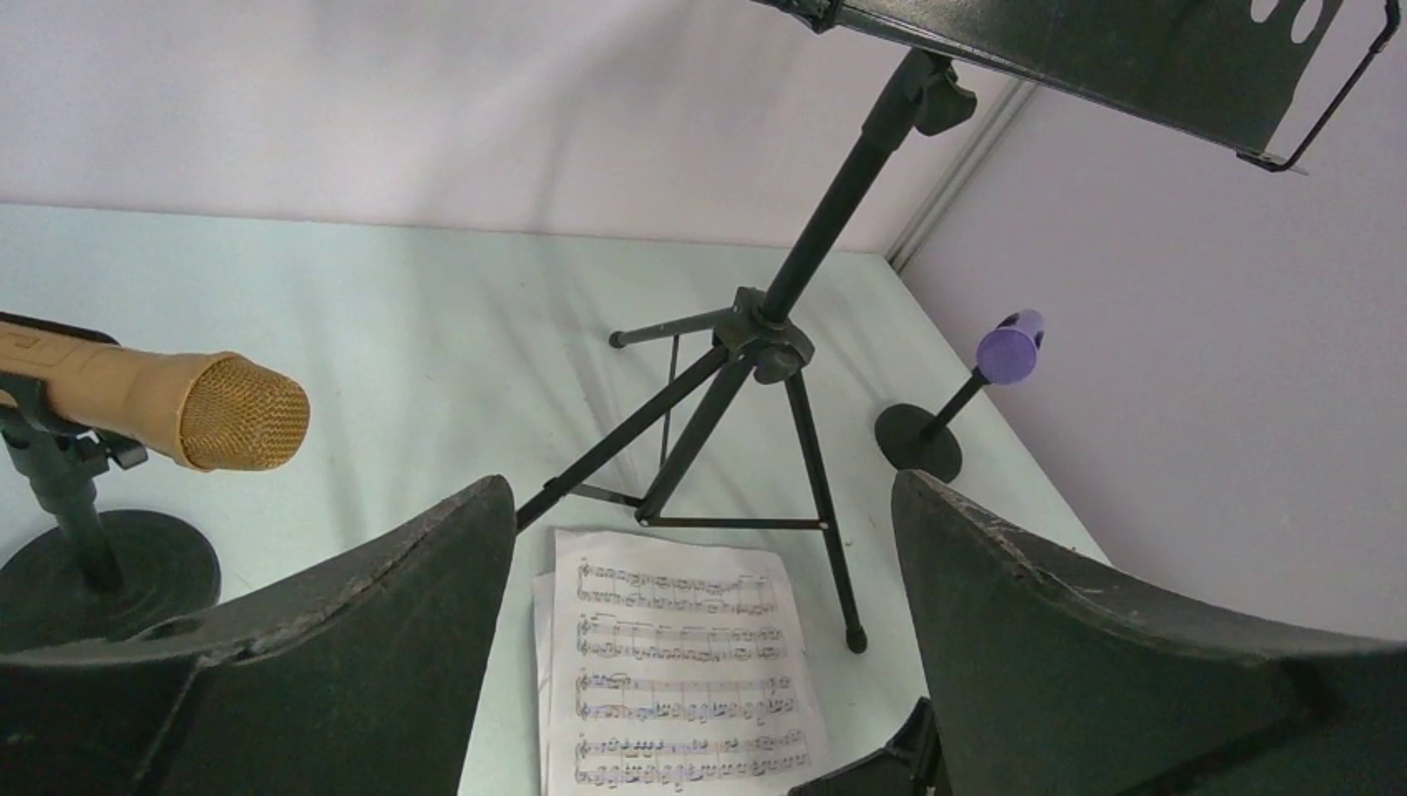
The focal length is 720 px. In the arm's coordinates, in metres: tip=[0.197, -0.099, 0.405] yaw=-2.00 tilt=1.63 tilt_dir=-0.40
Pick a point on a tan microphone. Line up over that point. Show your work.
Tan microphone: pixel (208, 407)
Going straight down, the gripper lands: below the picture
Gap right in the picture ≈ -0.149 m
Gap up in the picture ≈ 0.098 m
Picture right, in the arm's axes = (cos(yaw), sin(yaw)) = (cos(-2.00), sin(-2.00)) = (-0.416, -0.909)
Picture up, in the arm's axes = (-sin(yaw), cos(yaw)) = (0.909, -0.416)
Move = gap right · picture right + gap up · picture up = -0.149 · (-0.416, -0.909) + 0.098 · (0.909, -0.416) = (0.151, 0.095) m
New position = tip + move = (0.197, -0.099) + (0.151, 0.095) = (0.348, -0.004) m
Length of the move = √(0.151² + 0.095²) = 0.178 m
Already lined up (within 0.02 m)? 0.178 ≥ 0.02, so no
